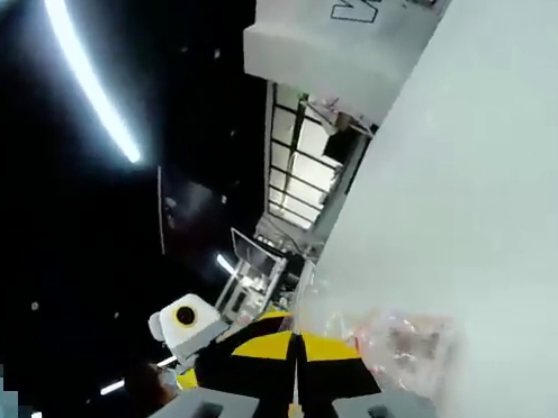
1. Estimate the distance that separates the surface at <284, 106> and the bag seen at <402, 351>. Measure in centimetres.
420.8 centimetres
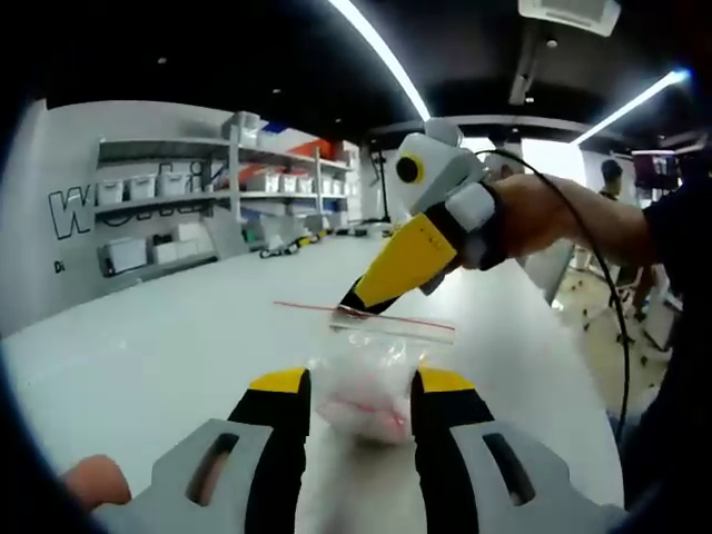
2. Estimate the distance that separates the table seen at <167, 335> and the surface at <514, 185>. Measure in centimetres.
50.2 centimetres
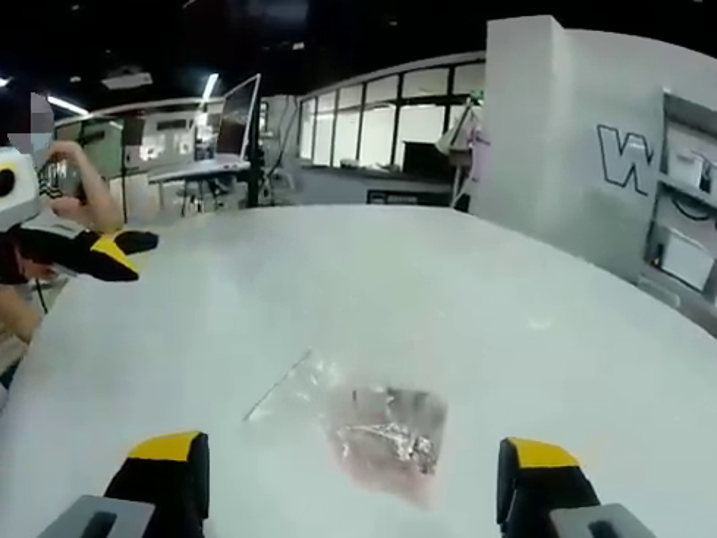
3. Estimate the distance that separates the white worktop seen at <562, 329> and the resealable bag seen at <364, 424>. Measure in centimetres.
31.3 centimetres
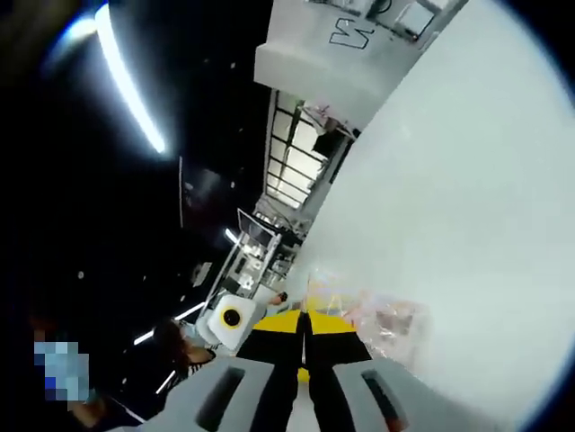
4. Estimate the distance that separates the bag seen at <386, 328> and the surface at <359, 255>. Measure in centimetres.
16.2 centimetres
